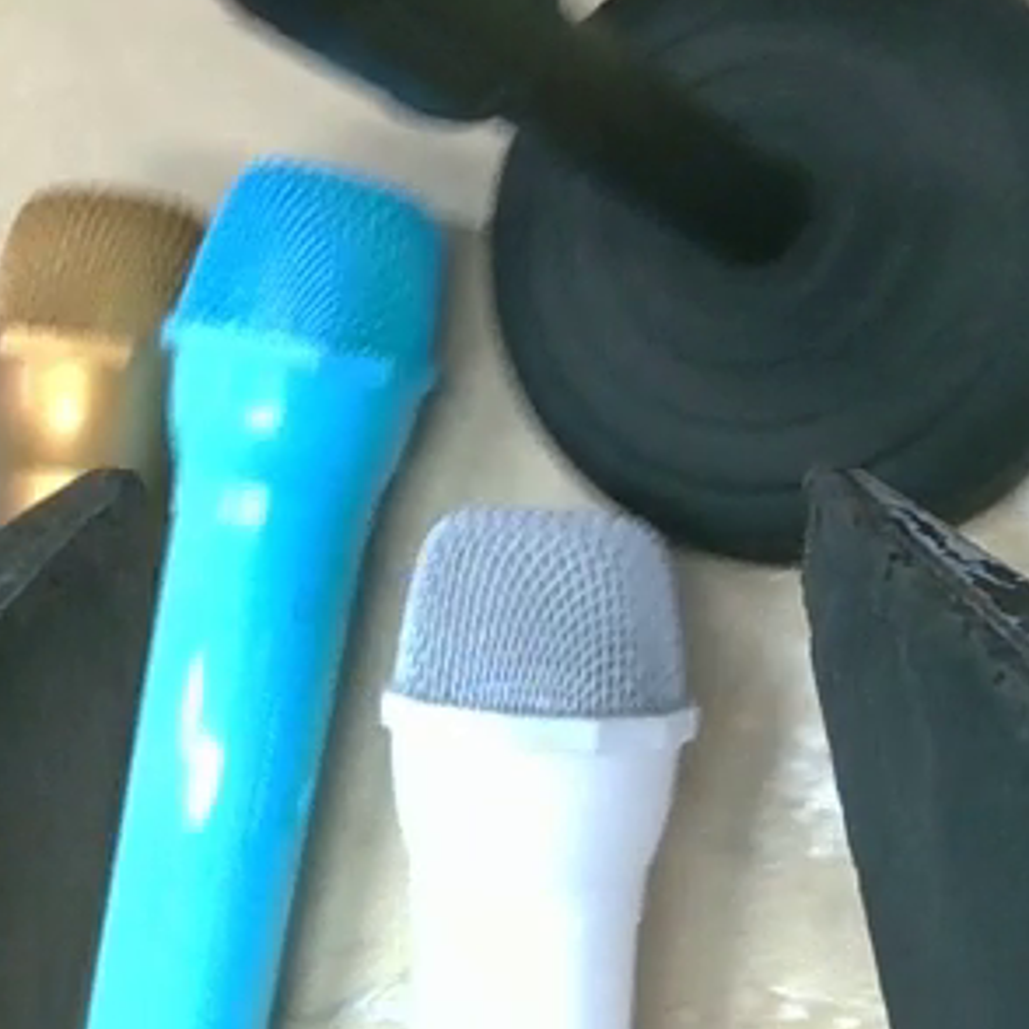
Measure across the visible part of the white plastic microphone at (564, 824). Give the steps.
Actual size ~ 4.0 cm
Edge pixels: (400, 824), (666, 824)
Apparent size = 666 - 400 = 266 px
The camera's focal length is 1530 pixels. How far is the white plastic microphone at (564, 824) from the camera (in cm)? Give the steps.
Depth = focal length * actual size / apparent size = 1530 * 4.0 / 266 = 23.0 cm
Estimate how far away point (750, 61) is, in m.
0.250
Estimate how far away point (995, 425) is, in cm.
22.8
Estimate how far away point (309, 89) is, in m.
0.319
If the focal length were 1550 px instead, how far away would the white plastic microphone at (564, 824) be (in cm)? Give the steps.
Depth = focal length * actual size / apparent size = 1550 * 4.0 / 266 = 23.3 cm
